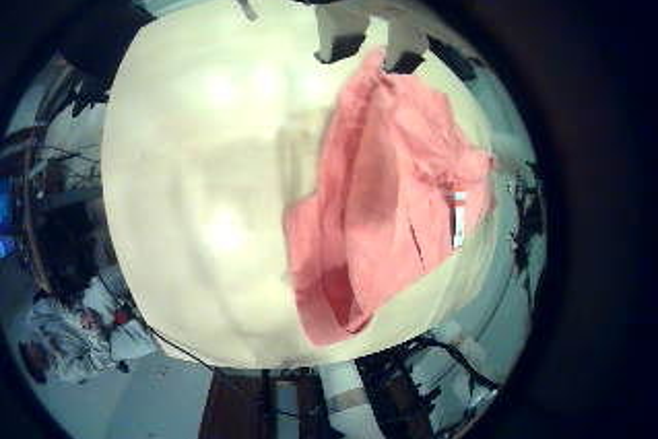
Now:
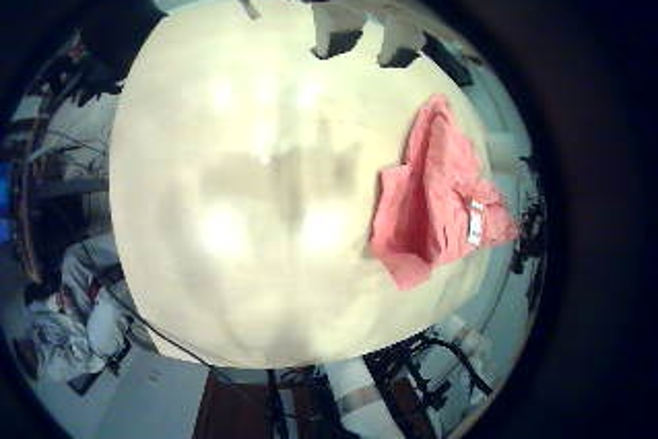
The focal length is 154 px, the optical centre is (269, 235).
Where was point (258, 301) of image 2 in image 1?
[246, 316]
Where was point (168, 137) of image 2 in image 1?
[148, 169]
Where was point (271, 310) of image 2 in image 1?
[258, 322]
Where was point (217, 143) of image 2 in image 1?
[193, 175]
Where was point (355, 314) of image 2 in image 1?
hidden
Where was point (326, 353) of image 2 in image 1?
[315, 357]
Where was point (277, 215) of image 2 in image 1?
[256, 243]
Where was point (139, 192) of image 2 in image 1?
[131, 222]
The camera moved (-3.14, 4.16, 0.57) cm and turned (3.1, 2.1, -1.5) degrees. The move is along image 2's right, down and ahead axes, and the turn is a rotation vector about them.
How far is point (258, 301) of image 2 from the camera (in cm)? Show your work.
Same point in image 1: (246, 316)
Lens distortion: too large to triangulate
Depth by eye: about 20.3 cm
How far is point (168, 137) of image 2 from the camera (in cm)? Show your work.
Same point in image 1: (148, 169)
Lens distortion: too large to triangulate
Depth by eye: about 14.4 cm
